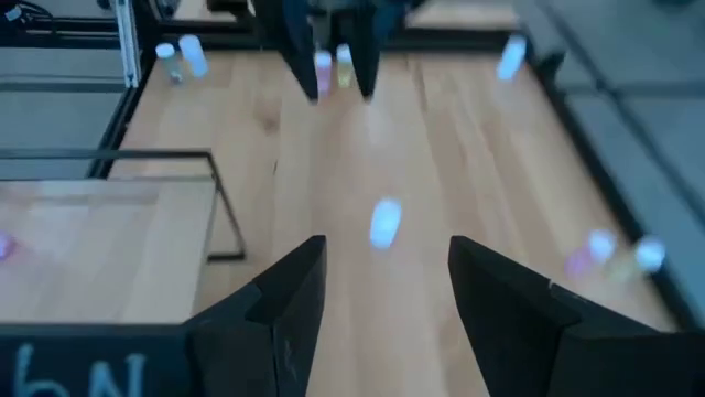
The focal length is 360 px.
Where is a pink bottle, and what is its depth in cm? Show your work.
Location: (324, 60)
Opposite edges: (323, 51), (323, 96)
Size in the image = 96 − 51 = 45 px
True size ≈ 7.8 cm
Depth = focal length × true size / size in the image = 360 × 7.8 / 45 = 62.4 cm
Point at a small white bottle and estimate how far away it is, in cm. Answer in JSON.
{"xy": [190, 43], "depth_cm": 58.8}
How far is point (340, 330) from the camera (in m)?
0.393
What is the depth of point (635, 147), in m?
1.864
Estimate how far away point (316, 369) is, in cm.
36.8
